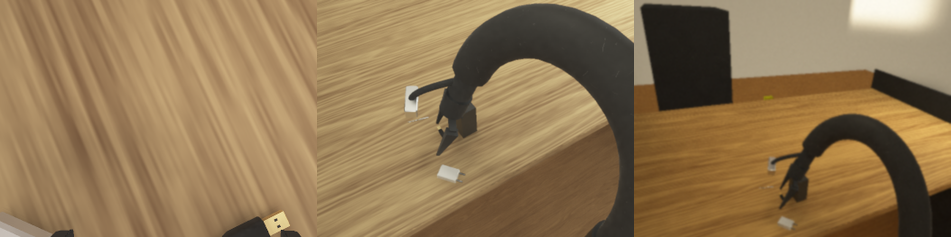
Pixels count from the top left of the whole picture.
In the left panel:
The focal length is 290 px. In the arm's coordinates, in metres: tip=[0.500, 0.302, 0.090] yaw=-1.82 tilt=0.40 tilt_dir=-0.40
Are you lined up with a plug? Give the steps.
Plug: pixel (252, 233)
Where the gripper would land: (178, 217)
Error right in the picture ≈ 0.036 m
Error up in the picture ≈ -0.005 m
Picture right, in the arm's axes = (cos(yaw), sin(yaw)) = (cos(-1.82), sin(-1.82)) = (-0.247, -0.969)
Picture up, in the arm's axes = (-sin(yaw), cos(yaw)) = (0.969, -0.247)
Move = error right × picture right + error up × picture up = 0.036 × (-0.247, -0.969) + (-0.005) × (0.969, -0.247) = (-0.014, -0.034) m
Goal = tip + move = (0.500, 0.302) + (-0.014, -0.034) = (0.486, 0.268) m
Length of the move = √((-0.014)² + (-0.034)²) = 0.037 m
Lined up (within 0.02 m)? 0.037 ≥ 0.02, so no
